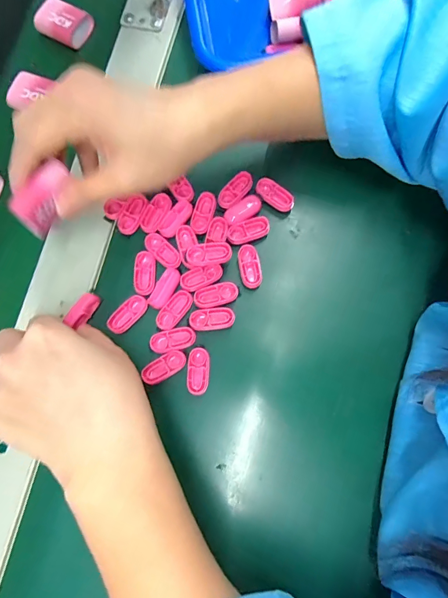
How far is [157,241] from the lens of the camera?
285 mm

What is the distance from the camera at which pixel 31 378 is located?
185 millimetres

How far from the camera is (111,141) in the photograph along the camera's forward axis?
216 millimetres

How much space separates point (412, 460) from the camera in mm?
216

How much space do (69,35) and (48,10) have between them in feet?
0.095

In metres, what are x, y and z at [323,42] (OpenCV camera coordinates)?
(0.063, -0.161, 0.231)

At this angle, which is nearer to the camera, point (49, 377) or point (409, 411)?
point (49, 377)

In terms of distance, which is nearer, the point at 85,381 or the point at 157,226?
the point at 85,381

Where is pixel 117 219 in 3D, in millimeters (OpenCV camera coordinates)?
(-86, -63, 293)

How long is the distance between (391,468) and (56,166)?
30.1 cm

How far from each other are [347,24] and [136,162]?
0.160 metres

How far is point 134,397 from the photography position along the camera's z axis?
200 mm

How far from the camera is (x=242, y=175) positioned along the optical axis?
293 millimetres

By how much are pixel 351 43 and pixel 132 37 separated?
0.224 metres

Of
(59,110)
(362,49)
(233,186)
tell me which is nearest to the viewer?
(59,110)

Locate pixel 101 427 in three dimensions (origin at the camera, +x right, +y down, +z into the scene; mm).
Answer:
(-63, 67, 180)

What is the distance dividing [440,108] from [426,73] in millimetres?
24

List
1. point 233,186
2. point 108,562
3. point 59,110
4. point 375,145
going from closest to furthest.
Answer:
point 108,562, point 59,110, point 375,145, point 233,186

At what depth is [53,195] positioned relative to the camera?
0.776 feet

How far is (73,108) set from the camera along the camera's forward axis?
20.4cm

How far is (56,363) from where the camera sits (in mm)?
190

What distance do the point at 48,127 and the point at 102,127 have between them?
1.14 inches

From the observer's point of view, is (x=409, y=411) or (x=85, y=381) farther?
(x=409, y=411)
